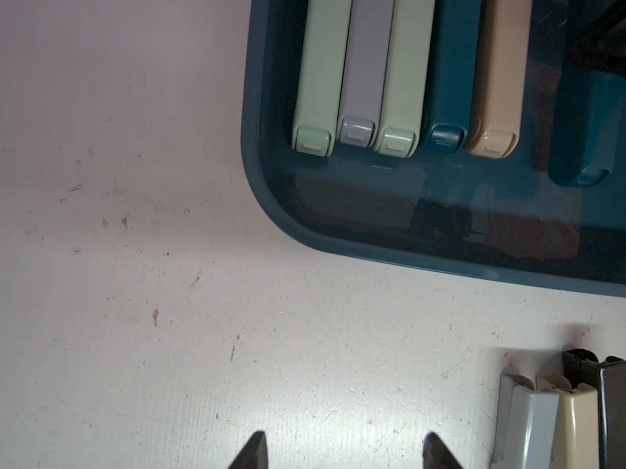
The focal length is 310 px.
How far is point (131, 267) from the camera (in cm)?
20.9
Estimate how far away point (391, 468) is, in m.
0.24
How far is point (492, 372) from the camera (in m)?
0.25
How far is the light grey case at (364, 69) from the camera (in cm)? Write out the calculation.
Actual size ≈ 2.6 cm
Opposite edges: (344, 67), (384, 72)
Size in the image = √((384 - 344)² + (72 - 67)²) = 40 px
Distance = focal length · actual size / size in the image = 310 · 2.6 / 40 = 20.1 cm
